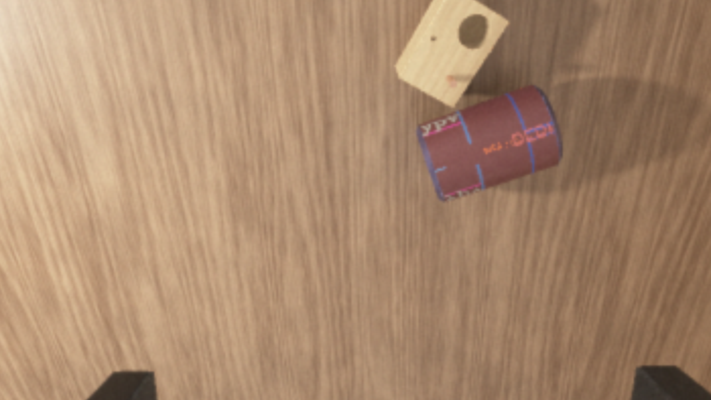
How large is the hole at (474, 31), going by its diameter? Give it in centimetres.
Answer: ~2.7 cm
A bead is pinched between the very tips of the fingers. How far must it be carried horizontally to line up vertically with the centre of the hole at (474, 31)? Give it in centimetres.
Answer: ~9.1 cm
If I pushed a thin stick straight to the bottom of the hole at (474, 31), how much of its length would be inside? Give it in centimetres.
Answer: ~2.4 cm
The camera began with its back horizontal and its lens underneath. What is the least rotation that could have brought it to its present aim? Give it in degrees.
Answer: ~27°
